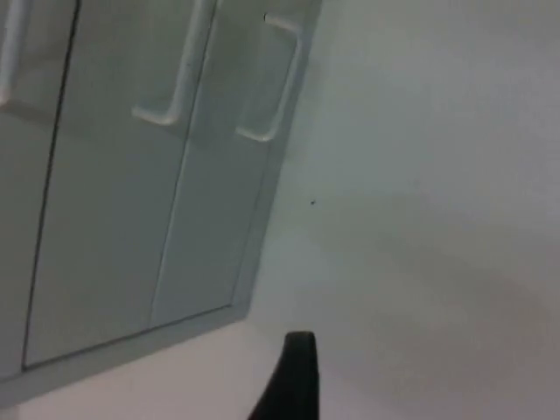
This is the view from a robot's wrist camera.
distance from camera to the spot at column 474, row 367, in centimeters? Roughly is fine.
About 30 cm.

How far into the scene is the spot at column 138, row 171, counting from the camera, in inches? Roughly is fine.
About 11 in.

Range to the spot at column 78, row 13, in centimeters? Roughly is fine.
About 22 cm.

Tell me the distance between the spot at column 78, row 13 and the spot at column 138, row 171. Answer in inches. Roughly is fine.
About 3 in.

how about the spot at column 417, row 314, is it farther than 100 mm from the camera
Yes.

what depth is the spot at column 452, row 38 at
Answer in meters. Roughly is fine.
About 0.31 m.

